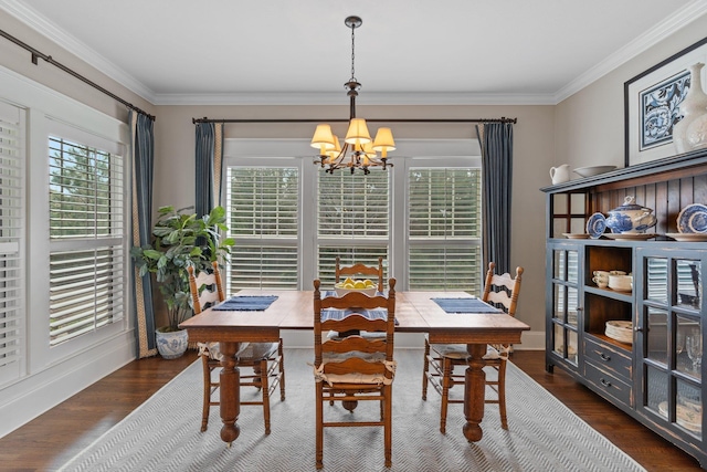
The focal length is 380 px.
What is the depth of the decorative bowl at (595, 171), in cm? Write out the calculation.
Opposite edges: (573, 172), (617, 168)
Real size ≈ 34.5 cm
Size in the image = sqrt((617 - 573)^2 + (172 - 168)^2) = 44 px
Depth = focal length * real size / size in the image = 380 * 34.5 / 44 = 298.0 cm
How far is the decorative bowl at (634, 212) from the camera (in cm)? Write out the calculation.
Opposite edges: (606, 218), (656, 218)
Real size ≈ 33.9 cm
Size in the image = 656 - 606 = 50 px
Depth = focal length * real size / size in the image = 380 * 33.9 / 50 = 257.6 cm
